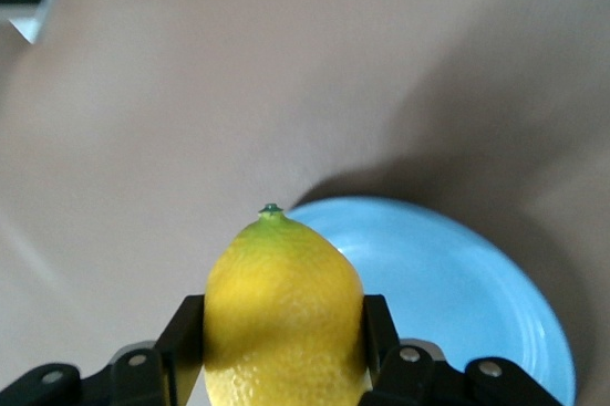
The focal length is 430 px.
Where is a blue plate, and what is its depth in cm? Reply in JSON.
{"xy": [455, 292], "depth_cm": 23.6}
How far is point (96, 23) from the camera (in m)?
0.306
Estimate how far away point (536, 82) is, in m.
0.202
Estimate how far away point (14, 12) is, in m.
0.312
